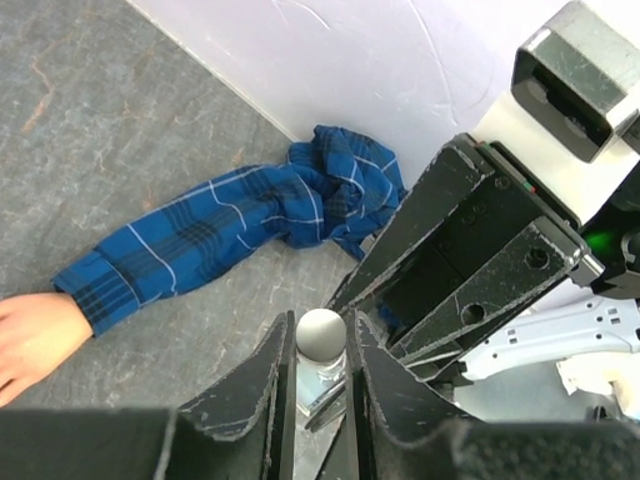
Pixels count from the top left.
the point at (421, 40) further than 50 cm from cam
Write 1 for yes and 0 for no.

1

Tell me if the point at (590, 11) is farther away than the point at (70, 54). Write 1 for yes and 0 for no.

0

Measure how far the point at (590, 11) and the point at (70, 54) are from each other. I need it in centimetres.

about 70.8 cm

